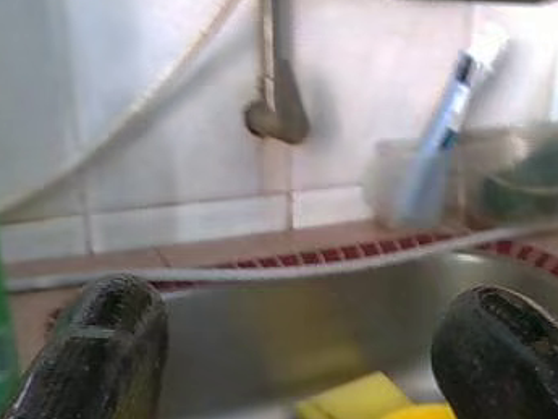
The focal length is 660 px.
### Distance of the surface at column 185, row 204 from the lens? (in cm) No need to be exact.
59 cm

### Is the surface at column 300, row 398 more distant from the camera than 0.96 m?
no

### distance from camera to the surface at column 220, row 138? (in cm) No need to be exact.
59 cm

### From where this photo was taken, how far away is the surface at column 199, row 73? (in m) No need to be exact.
0.57 m

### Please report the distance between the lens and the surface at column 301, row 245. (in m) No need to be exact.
0.60 m

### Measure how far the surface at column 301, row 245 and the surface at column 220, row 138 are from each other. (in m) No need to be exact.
0.12 m

